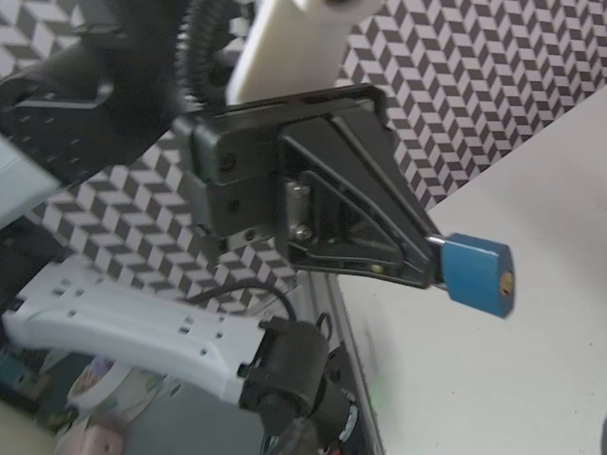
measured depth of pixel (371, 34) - 62.9 cm
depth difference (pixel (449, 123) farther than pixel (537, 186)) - 13.7 cm
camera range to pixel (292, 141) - 17.7 cm
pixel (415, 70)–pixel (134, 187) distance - 44.5 cm
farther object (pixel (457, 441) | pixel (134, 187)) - pixel (134, 187)
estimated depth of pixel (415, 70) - 65.7 cm
